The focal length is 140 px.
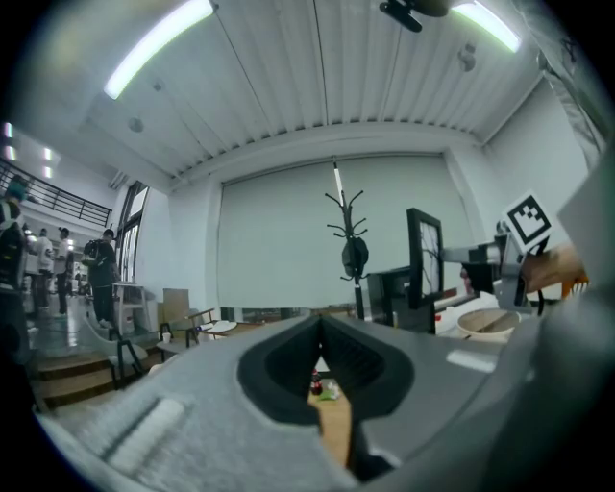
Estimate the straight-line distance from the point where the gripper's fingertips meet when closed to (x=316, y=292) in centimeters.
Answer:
143.2

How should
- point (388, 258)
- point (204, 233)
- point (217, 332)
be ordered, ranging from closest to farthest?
point (217, 332)
point (388, 258)
point (204, 233)

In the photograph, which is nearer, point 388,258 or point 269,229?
point 388,258

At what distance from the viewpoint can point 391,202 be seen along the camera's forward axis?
5.021ft

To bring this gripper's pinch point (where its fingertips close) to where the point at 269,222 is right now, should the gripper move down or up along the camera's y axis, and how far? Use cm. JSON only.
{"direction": "up", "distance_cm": 28.7}

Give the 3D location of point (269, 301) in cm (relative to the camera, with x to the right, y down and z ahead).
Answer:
(-46.5, 66.0, 150.8)

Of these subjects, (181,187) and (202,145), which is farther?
(181,187)

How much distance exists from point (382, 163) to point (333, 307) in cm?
185.0

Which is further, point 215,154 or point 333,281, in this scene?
point 215,154

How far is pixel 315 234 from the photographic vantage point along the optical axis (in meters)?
1.583

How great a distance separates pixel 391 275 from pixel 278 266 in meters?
1.138

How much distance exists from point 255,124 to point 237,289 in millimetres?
2006

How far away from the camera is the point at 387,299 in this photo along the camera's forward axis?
0.838 metres

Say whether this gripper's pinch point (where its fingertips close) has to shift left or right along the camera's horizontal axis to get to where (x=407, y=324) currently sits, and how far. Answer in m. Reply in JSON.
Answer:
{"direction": "right", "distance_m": 0.649}

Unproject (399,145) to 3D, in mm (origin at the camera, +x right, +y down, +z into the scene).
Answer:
(1176, -1295, 1561)

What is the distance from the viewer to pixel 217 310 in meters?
1.541

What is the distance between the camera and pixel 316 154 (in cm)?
171.9

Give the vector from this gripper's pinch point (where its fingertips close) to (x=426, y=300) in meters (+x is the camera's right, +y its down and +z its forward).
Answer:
(0.171, 0.038, 0.073)

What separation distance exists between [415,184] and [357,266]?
56.64 inches

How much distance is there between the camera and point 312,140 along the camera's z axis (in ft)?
5.065

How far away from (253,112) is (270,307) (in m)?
2.202

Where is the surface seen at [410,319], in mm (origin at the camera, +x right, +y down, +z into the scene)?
(676, 532, 807)

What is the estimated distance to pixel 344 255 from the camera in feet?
3.547

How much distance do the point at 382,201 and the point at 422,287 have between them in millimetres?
1611

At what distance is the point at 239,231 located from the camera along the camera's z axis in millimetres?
1731

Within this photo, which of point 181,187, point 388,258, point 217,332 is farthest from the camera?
point 181,187

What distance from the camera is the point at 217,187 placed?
186.1 cm
